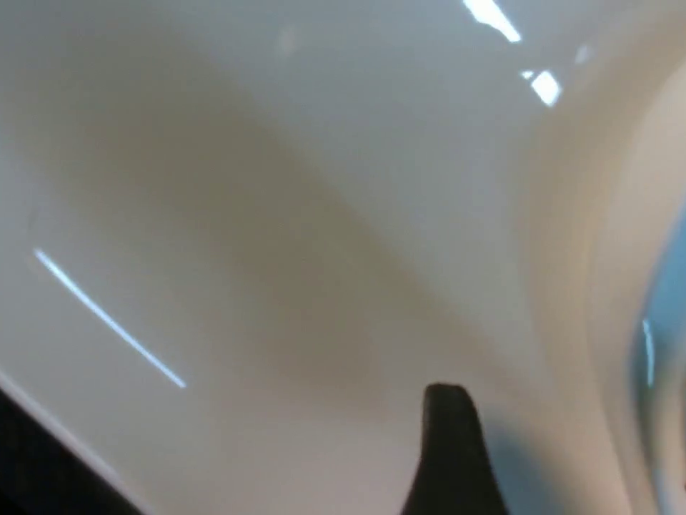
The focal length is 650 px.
Q1. If you measured straight from the point at [577, 165] to the point at [672, 481] with a ruler, what would you get in centimeters?
A1. 7.3 cm

Q2. Has the point at [28, 356] got more than 9 cm of space between it and the camera? (yes/no)
A2. Yes

Q3. I'd like to know which is nearer the camera: the point at [672, 481] or the point at [424, 61].
A3. The point at [424, 61]

Q4. Work out how far the point at [676, 424] is from the camera's viewpoint. In centimeters, please.
A4. 13.6 cm

Q5. What distance separates the point at [577, 165] from the camera in centimeters?
A5. 12.4 cm

Q6. So how far away from us is the point at [391, 88] in this picture in centimeters?
A6. 11.9 cm

